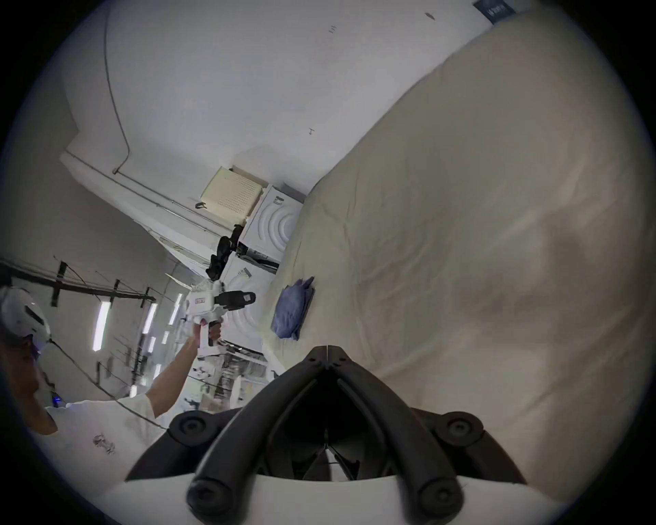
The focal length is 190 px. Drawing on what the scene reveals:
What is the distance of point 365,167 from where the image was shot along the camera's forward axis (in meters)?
0.638

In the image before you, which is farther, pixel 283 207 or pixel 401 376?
pixel 283 207

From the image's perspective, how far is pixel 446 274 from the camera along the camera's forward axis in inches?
8.21

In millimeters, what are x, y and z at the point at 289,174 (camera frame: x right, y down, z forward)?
(-320, -729, 1486)

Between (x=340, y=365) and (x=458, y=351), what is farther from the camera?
(x=458, y=351)

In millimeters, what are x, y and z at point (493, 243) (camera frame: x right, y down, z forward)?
(181, -21, 162)

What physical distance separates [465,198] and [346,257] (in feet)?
0.972

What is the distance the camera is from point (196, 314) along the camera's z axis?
1.529ft

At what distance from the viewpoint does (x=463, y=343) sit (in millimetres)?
155

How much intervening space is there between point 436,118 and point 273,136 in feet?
3.831

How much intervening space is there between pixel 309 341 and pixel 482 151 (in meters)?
0.511

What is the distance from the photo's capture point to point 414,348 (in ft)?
0.674

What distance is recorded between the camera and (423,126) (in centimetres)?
37.9

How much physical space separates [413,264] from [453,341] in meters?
0.128

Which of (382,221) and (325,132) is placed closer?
(382,221)

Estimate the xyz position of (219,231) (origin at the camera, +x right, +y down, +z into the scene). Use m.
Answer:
(-1.264, -0.364, 2.012)

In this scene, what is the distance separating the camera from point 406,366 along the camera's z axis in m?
0.204

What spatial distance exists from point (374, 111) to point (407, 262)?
98.1 centimetres

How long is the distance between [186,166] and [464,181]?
2.460 m

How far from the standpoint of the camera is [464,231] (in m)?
0.204

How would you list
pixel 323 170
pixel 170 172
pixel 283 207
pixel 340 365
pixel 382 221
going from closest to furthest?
pixel 340 365 < pixel 382 221 < pixel 323 170 < pixel 283 207 < pixel 170 172

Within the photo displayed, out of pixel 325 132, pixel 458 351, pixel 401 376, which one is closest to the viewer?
pixel 458 351

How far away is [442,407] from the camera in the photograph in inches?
5.42
